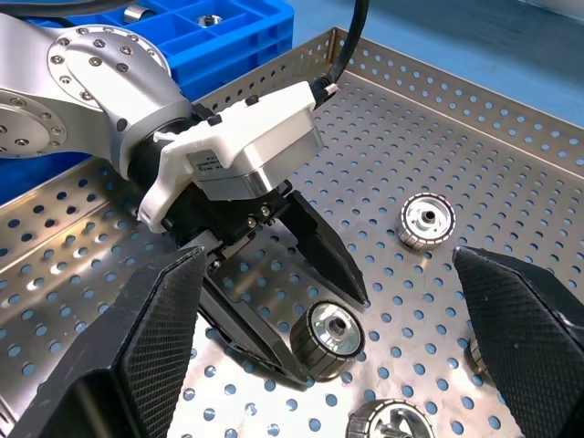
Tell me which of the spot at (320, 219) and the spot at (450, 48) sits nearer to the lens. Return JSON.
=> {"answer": "spot at (320, 219)"}
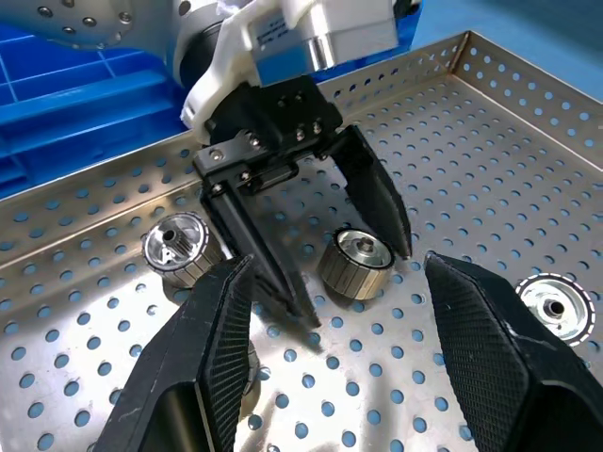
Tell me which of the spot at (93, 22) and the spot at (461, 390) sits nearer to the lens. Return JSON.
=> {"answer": "spot at (461, 390)"}
